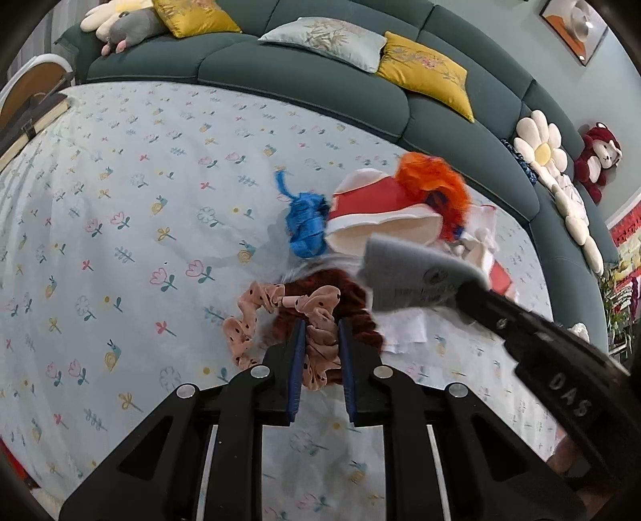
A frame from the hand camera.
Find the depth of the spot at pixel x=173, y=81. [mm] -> 548 millimetres
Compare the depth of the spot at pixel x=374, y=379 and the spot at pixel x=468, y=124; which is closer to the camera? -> the spot at pixel x=374, y=379
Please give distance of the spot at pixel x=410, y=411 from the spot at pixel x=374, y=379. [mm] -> 18 millimetres
